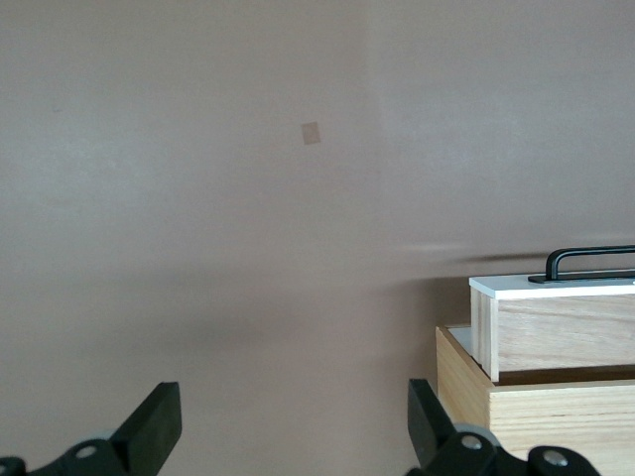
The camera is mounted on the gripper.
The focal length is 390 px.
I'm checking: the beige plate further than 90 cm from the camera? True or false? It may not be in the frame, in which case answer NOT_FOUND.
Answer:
NOT_FOUND
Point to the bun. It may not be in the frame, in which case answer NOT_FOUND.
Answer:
NOT_FOUND
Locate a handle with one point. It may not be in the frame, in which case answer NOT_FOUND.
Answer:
(x=593, y=250)
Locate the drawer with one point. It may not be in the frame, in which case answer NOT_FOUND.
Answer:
(x=556, y=332)
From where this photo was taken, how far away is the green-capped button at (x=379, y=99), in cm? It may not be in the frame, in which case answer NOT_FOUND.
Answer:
NOT_FOUND
